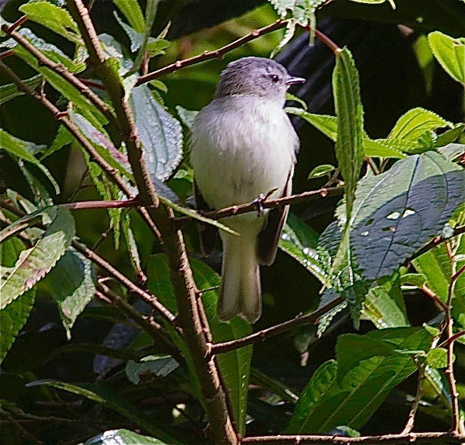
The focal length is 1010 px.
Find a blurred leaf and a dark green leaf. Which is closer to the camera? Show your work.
Blurred leaf: at (218, 328), depth ≈ 42.9 cm
Dark green leaf: at (157, 133), depth ≈ 38.5 cm
Compare the depths: 38.5 < 42.9
Closer: dark green leaf
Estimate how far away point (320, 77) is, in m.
0.592
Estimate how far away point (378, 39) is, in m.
0.614
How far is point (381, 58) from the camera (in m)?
0.609
